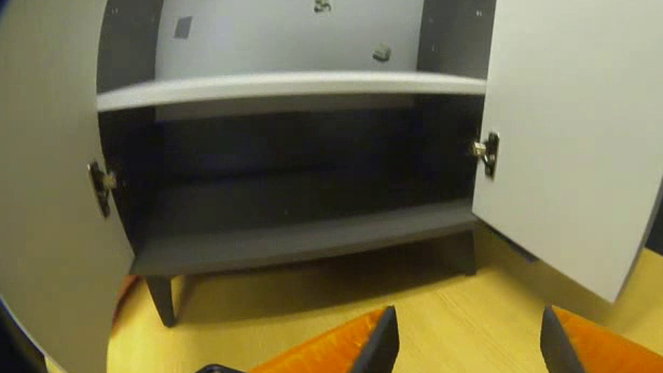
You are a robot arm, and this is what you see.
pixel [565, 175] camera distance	249mm
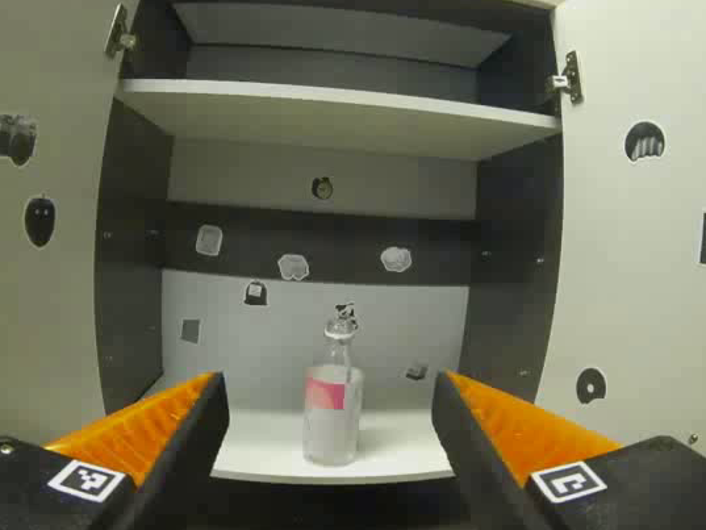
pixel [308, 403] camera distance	409mm
